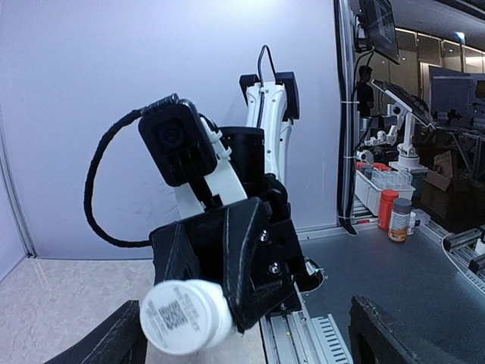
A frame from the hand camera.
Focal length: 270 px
Can the camera see the bottle right now? Reply YES or NO.
YES.
